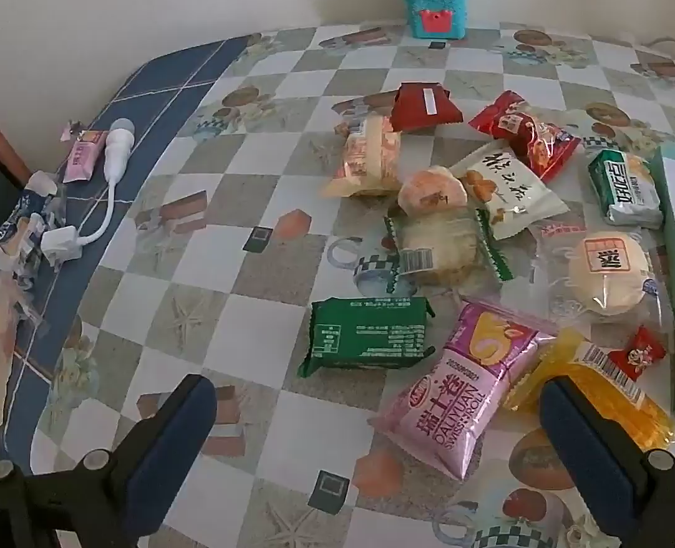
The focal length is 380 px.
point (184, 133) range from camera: 434 millimeters
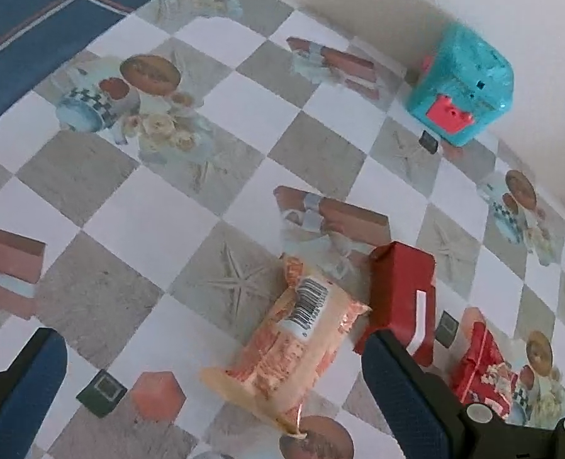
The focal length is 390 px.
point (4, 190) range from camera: 209 millimeters
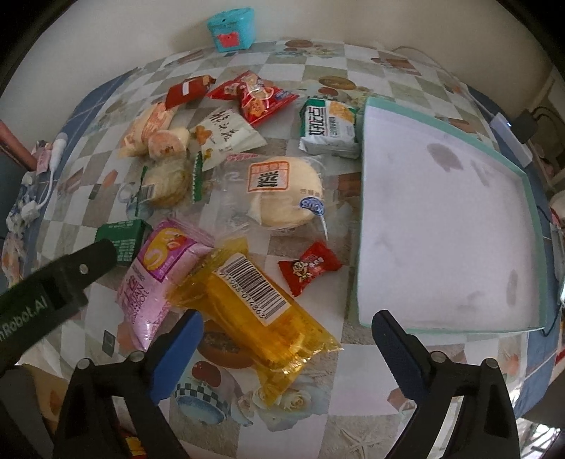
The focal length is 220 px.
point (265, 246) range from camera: 176 millimeters
